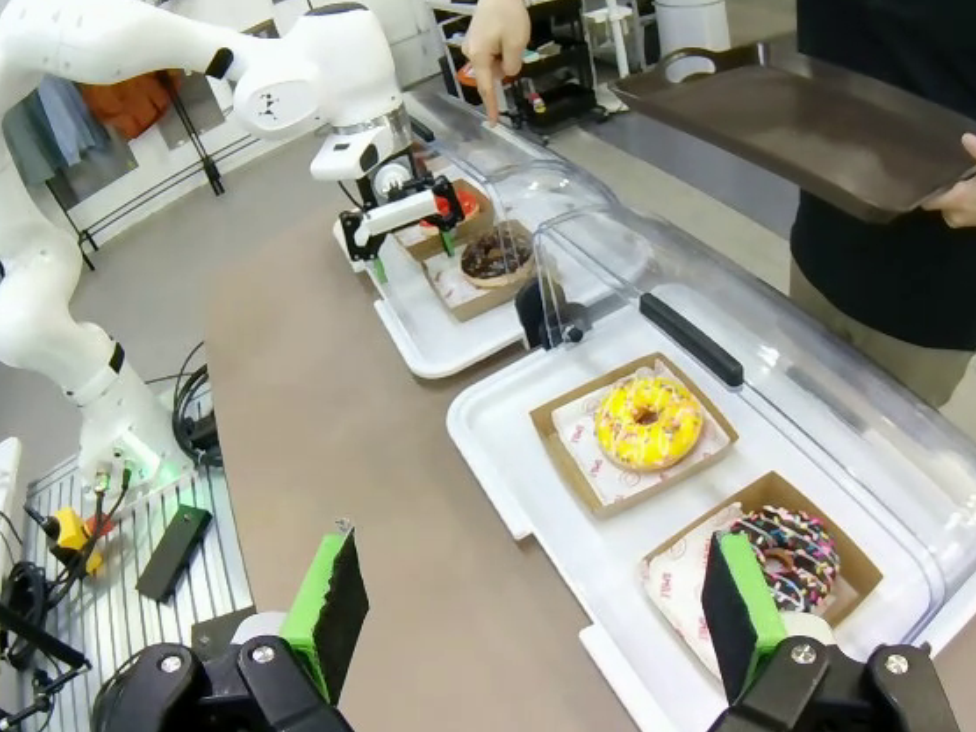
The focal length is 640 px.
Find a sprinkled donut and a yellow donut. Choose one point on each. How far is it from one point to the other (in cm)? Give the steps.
Sprinkled donut: pixel (797, 557), depth ≈ 41.5 cm
Yellow donut: pixel (650, 418), depth ≈ 55.4 cm
Offset in the image plane ≈ 12.4 cm
Depth offset = 55.4 - 41.5 = 13.9 cm
Distance = √(offset in the image plane² + depth offset²) = √(12.4² + 13.9²) = 18.6 cm
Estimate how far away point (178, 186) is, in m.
3.616
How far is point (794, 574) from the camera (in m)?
0.407
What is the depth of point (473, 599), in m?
0.505
